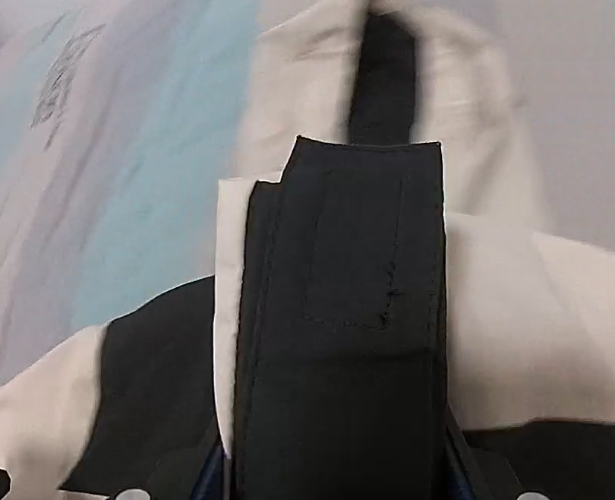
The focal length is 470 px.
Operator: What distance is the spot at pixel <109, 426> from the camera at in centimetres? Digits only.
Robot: 33.0
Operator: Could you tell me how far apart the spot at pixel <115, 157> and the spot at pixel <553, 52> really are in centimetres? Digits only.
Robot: 51.3
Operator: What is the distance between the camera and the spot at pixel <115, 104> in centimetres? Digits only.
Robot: 60.4
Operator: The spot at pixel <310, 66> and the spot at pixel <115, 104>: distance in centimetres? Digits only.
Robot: 33.2
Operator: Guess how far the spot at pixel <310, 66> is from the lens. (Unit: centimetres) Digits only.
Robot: 41.7
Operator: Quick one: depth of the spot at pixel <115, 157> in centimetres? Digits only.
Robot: 54.5
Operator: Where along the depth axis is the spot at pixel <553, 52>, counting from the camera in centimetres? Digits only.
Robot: 40.3
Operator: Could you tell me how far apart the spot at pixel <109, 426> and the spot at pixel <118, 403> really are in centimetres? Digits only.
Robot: 2.1
